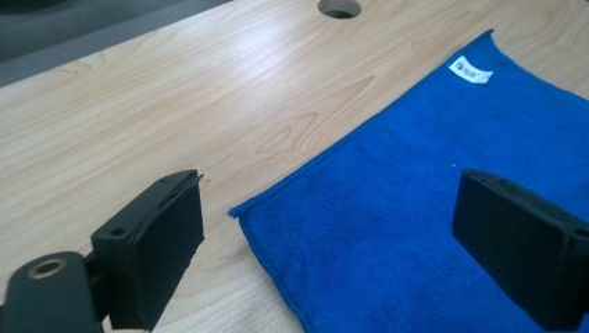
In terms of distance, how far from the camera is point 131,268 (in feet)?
0.20

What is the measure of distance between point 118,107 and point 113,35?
1250 millimetres

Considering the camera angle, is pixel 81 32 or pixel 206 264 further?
pixel 81 32

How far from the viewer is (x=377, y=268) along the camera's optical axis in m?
0.17

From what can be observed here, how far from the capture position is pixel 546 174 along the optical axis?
213 millimetres

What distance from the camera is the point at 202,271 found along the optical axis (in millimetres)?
172

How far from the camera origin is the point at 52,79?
0.845 feet

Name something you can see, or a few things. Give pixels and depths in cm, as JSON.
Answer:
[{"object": "cloth", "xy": [417, 194], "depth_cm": 19.9}]

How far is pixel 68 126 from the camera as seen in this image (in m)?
0.23

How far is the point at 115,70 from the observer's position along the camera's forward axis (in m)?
0.27

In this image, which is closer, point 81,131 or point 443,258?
point 443,258

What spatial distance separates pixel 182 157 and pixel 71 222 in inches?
3.06

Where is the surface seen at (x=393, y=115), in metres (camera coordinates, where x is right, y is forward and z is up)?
(0.079, 0.240, 0.041)

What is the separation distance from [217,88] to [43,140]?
13.4 cm

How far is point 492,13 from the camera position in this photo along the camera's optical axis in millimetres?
341

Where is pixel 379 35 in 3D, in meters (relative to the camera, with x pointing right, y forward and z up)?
(0.087, 0.309, 0.135)

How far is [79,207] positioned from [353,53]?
25.7 cm

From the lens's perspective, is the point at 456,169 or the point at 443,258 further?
the point at 456,169
